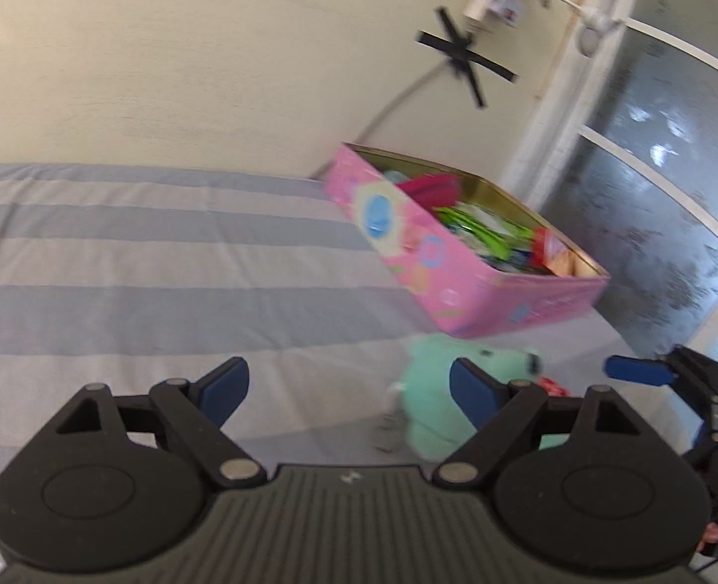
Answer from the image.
Measured from the camera, the spot at pixel (269,373) is 0.208 metres away.
The estimated distance from the spot at pixel (381,36) to the spot at pixel (334,298) is 0.357 metres.
The nearer to the camera, of the spot at pixel (381,36) and the spot at pixel (334,298), is the spot at pixel (334,298).
